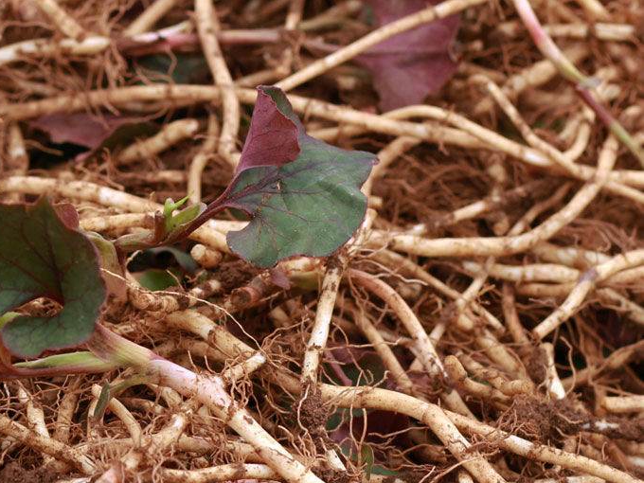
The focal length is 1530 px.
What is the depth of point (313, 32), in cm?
40.8
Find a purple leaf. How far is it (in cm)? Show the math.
Position in the image: (290, 188)
Edge pixels: (284, 94), (288, 257)
Size in the image = sqrt((288 - 284)^2 + (257 - 94)^2) = 163 px
True size: about 3.2 cm
Depth = focal length * true size / size in the image = 1530 * 3.2 / 163 = 30.0 cm
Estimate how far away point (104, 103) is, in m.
0.382
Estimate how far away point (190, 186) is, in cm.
36.1
